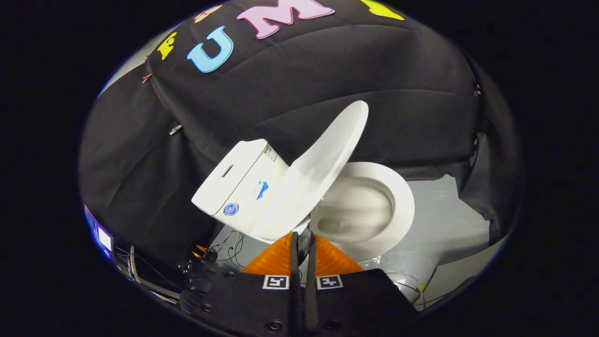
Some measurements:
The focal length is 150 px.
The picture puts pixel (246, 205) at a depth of 47.4 centimetres.
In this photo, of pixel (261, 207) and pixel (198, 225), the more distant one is pixel (198, 225).
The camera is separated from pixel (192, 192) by 102.7 centimetres.
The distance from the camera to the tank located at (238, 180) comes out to 46.4 centimetres.
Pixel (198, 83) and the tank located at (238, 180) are 80.3 centimetres apart.
